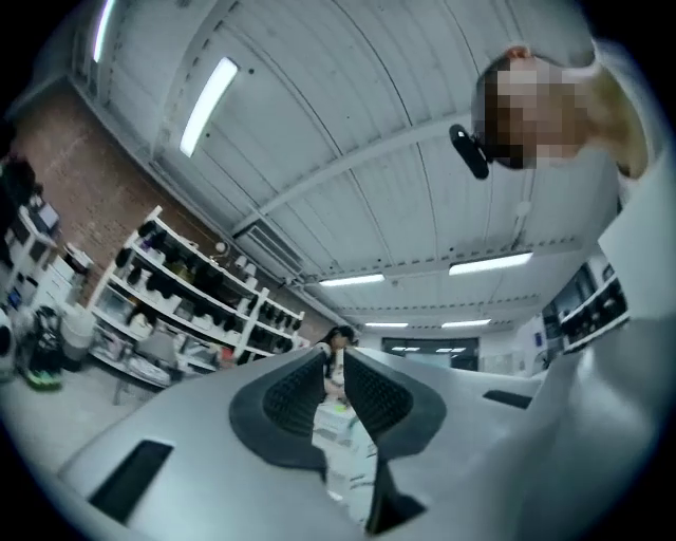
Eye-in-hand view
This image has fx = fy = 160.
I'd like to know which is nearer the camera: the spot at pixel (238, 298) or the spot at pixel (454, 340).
I'd say the spot at pixel (238, 298).
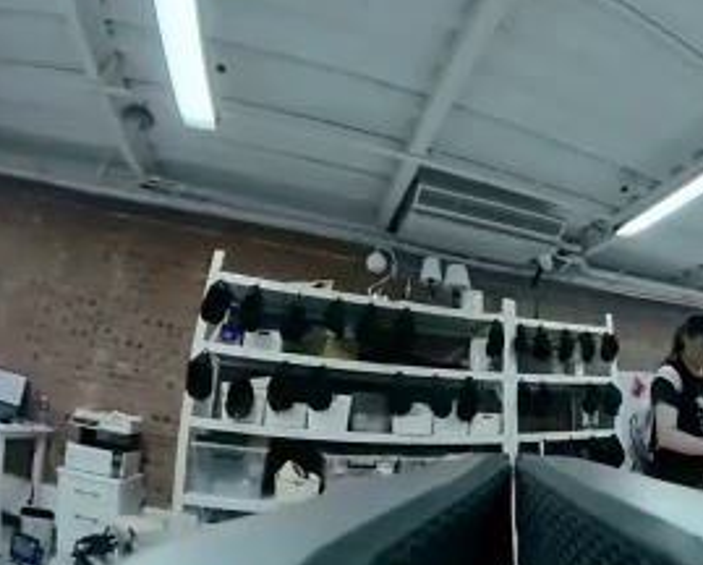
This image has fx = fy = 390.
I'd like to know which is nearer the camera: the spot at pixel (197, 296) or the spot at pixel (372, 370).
I'd say the spot at pixel (372, 370).
